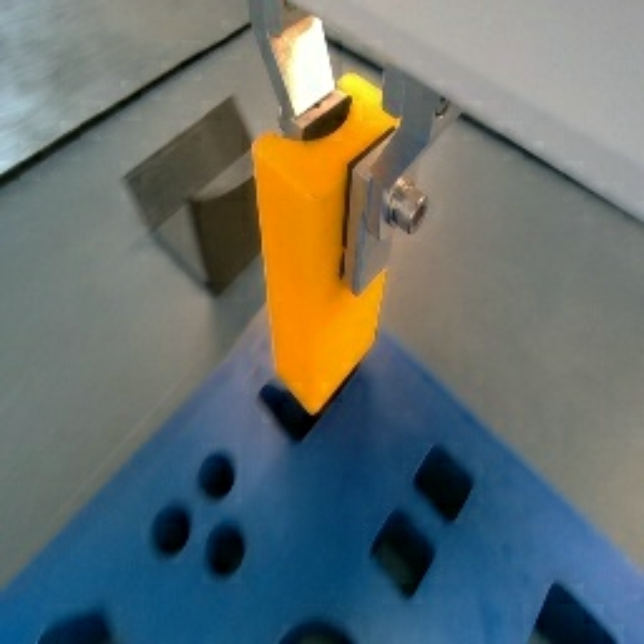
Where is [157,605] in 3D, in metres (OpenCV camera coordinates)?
(-0.067, 0.090, 0.166)

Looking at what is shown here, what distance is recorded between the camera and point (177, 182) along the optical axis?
34.1cm

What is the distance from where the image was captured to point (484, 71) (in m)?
0.067

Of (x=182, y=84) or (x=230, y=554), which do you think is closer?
(x=230, y=554)

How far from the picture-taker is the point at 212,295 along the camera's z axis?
307 mm

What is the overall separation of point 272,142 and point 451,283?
0.225 meters

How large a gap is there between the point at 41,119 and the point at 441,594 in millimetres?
457

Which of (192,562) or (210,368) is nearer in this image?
(192,562)

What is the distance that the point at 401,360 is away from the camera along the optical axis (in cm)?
22.0

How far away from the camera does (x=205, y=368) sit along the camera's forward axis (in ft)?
0.910

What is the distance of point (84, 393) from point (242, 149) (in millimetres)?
214

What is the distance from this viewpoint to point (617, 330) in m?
0.289

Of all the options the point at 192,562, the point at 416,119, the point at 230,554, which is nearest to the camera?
the point at 416,119

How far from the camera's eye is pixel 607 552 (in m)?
0.173

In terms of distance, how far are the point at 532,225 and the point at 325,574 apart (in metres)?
0.290

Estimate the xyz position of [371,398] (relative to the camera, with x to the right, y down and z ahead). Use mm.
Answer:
(30, 29, 210)

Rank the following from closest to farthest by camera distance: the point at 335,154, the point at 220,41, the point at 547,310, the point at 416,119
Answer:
the point at 416,119 < the point at 335,154 < the point at 547,310 < the point at 220,41

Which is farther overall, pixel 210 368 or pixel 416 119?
pixel 210 368

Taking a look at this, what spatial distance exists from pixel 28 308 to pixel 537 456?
1.226 feet

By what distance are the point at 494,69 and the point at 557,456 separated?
0.238 metres

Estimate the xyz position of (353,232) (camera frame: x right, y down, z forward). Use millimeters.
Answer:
(13, -22, 127)

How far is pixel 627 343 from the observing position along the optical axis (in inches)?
11.19

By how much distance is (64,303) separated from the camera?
0.305 metres
